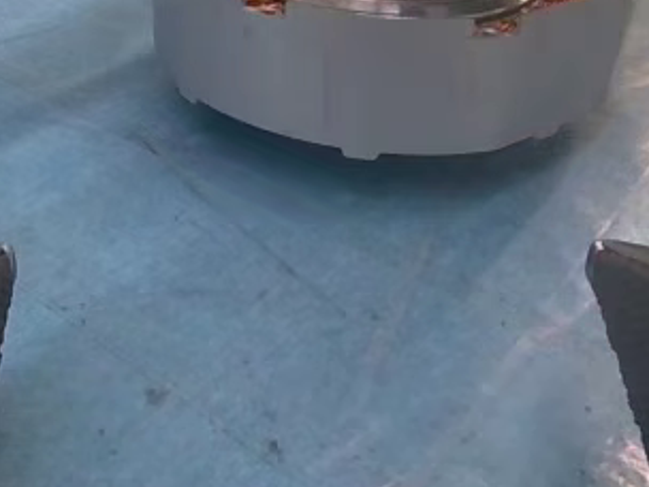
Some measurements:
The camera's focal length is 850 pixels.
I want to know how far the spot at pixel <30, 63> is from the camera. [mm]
roughly 197 millimetres
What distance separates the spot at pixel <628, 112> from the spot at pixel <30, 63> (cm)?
roughly 13.8 centimetres
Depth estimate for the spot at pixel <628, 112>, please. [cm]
roughly 19.5 centimetres
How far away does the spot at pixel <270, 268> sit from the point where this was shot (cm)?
roughly 14.4 centimetres
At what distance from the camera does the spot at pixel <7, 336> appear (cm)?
roughly 12.6 centimetres
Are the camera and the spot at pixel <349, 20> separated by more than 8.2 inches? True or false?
false
